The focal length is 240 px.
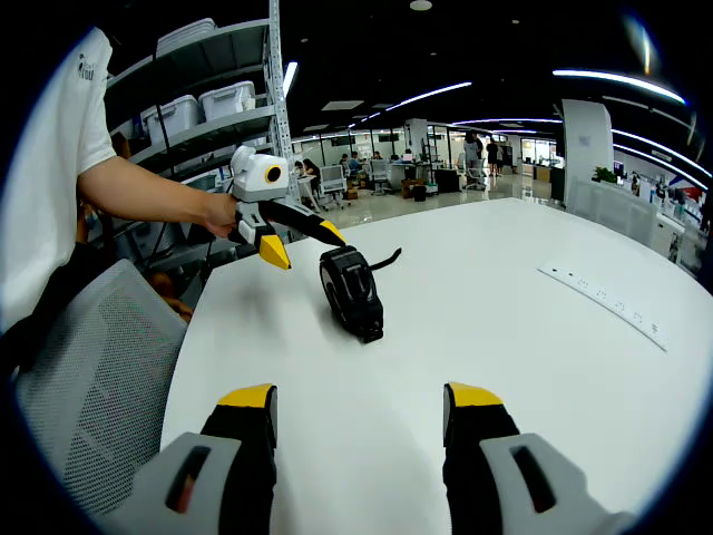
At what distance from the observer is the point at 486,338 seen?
22.0 cm

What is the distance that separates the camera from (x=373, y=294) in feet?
0.811

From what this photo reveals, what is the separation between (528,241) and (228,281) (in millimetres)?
658

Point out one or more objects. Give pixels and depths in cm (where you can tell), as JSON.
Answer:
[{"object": "grey mesh chair", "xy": [89, 379]}, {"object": "tape measure", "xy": [351, 291], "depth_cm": 23.6}]

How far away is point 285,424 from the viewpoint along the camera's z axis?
16.4 centimetres

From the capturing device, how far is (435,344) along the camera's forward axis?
227 mm

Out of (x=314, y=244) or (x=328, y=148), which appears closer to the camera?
(x=314, y=244)

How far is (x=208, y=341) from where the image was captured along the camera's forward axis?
26.9 cm

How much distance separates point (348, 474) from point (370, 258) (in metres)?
0.363

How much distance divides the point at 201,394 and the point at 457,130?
6818 mm

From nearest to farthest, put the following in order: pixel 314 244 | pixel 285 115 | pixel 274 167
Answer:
1. pixel 274 167
2. pixel 314 244
3. pixel 285 115

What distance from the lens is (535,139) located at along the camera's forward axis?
421.7 centimetres

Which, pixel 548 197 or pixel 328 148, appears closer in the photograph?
pixel 548 197

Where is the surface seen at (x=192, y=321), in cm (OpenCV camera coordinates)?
(-28.4, 7.8, 31.9)

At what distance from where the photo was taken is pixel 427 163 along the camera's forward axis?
431.5cm

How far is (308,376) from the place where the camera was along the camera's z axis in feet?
0.695

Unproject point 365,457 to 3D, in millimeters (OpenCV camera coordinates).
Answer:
(4, 132, 134)

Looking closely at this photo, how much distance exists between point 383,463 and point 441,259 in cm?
33.8
